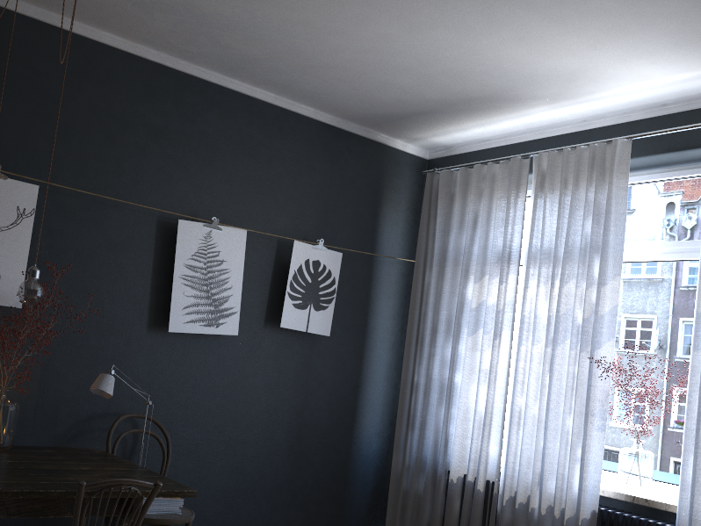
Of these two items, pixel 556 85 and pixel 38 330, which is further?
pixel 556 85

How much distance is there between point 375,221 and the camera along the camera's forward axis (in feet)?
18.4

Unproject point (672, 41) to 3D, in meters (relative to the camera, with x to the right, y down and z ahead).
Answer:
(1.49, -1.02, 3.71)

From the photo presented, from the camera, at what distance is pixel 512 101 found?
469 centimetres

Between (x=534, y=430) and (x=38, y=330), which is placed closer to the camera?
(x=38, y=330)

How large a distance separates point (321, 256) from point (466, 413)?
4.54 feet

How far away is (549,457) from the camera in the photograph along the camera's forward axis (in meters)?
4.38

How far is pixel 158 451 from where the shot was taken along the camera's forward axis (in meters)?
4.49

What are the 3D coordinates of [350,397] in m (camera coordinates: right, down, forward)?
(0.00, 0.94, 5.41)

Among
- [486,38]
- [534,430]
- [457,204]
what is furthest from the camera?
[457,204]

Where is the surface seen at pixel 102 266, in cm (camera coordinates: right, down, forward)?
(-139, 2, 432)

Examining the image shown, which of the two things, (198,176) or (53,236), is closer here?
(53,236)

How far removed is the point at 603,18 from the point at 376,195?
2.33 m

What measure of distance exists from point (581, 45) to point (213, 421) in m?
2.94

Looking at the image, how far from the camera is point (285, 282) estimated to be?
5.10m

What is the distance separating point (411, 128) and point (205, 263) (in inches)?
69.7

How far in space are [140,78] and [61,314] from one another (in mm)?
1428

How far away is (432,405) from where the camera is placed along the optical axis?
5.24 meters

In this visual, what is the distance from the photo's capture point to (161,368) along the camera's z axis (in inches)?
178

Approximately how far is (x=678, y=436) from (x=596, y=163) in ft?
5.23

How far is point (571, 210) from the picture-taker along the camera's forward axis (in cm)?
458

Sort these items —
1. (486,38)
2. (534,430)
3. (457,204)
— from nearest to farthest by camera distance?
(486,38) < (534,430) < (457,204)

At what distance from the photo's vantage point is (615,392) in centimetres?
462
